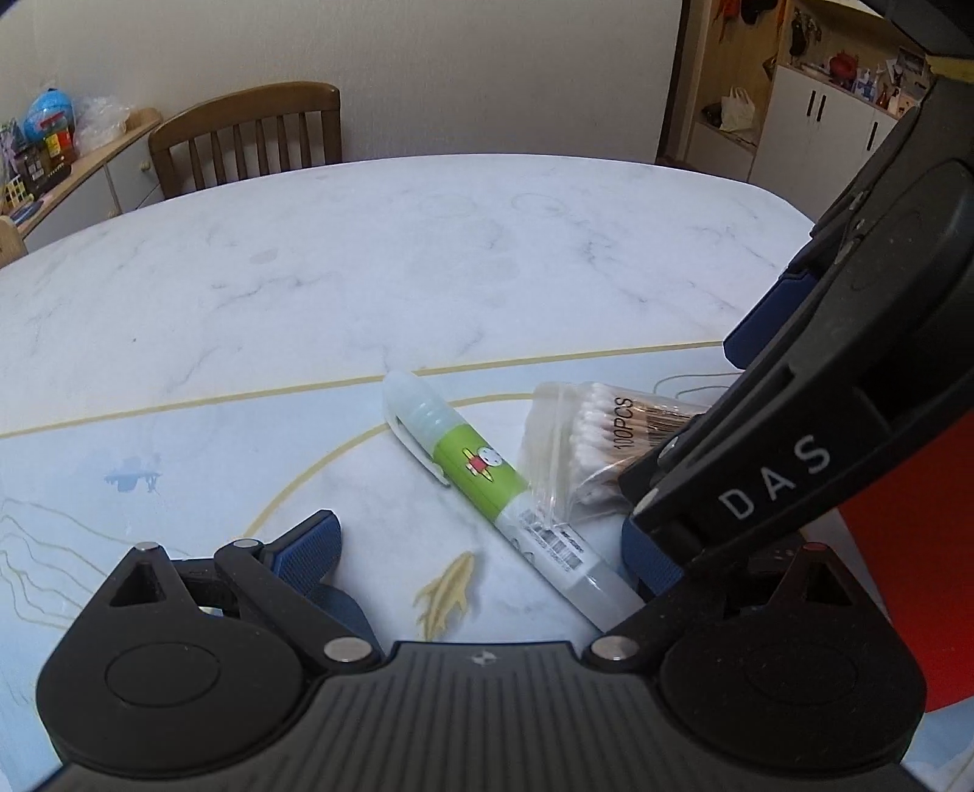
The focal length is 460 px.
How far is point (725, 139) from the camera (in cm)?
209.3
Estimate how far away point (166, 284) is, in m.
0.263
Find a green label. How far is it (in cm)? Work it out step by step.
Location: (481, 474)
Opposite edges: (459, 488), (496, 452)
Span in the image = √((496 - 459)² + (488 - 452)²) = 52 px
Actual span ≈ 1.8 cm
Distance = focal length · actual span / span in the image = 460 · 1.8 / 52 = 15.9 cm
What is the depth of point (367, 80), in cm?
81.6
